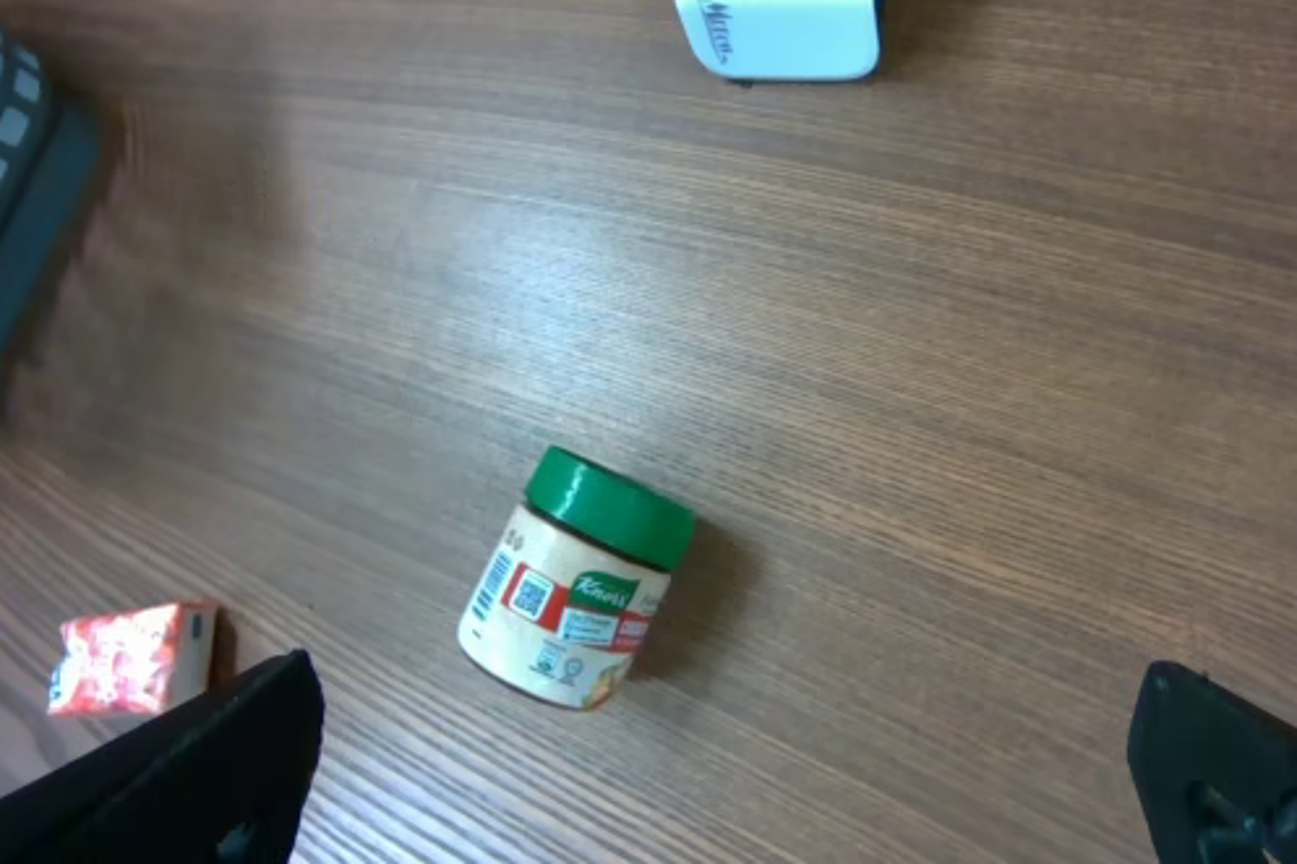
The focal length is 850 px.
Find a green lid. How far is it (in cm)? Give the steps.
Position in the image: (580, 494)
Edges: (534, 471), (684, 545)
Span in pixels = sqrt((684 - 534)**2 + (545 - 471)**2) = 167 px
Actual span ~ 6.2 cm
Distance = focal length * actual span / span in pixels = 850 * 6.2 / 167 = 31.6 cm
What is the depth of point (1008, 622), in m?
0.312
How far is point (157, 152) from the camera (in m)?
0.536
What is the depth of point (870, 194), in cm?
37.5
